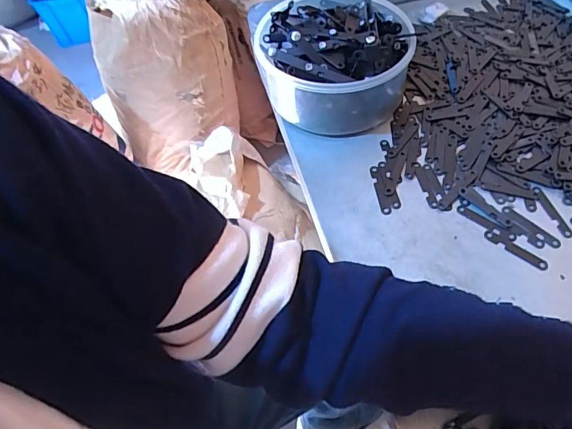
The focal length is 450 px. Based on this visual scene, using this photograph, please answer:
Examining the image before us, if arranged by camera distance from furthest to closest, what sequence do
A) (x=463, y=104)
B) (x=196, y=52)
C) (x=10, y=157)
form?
(x=196, y=52)
(x=463, y=104)
(x=10, y=157)

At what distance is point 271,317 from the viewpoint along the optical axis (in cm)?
26.0

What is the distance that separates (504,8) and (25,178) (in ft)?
1.802

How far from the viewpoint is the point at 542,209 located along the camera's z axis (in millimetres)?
352

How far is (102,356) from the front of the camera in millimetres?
223

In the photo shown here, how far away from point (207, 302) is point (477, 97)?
34.0cm

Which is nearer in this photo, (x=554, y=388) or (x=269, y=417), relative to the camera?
(x=554, y=388)

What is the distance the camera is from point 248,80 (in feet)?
4.867

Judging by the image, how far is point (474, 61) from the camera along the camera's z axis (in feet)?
1.490

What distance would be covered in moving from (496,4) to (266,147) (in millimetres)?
1109

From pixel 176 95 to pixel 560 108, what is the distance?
3.091ft

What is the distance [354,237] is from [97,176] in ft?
0.680

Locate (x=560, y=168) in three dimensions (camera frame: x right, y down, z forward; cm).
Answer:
(24.5, -4.2, 36.3)

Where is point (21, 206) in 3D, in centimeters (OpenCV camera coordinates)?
(-9.9, -0.5, 18.7)

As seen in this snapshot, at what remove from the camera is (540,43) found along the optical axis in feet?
1.510

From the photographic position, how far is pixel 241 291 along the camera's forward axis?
0.829 feet

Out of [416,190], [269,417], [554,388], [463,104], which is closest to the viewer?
[554,388]

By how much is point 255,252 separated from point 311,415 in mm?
645

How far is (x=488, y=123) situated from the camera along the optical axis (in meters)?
0.402

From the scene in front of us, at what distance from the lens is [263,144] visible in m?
1.572

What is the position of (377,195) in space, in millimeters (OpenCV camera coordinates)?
(82, -18, 384)

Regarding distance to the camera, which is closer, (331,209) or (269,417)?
(331,209)

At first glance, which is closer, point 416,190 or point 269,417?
point 416,190
